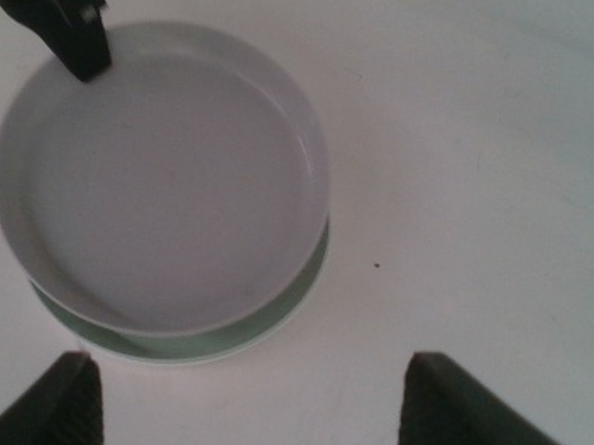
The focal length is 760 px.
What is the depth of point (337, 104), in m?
0.52
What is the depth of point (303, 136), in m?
0.47
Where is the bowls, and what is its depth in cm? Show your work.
Location: (163, 200)
Edge pixels: (24, 270), (313, 111)
Apparent span = sqrt((313 - 24)**2 + (270 - 111)**2) = 330 px
True span ~ 19.5 cm
Depth = focal length * true span / apparent span = 760 * 19.5 / 330 = 44.9 cm
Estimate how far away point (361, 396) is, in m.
0.41
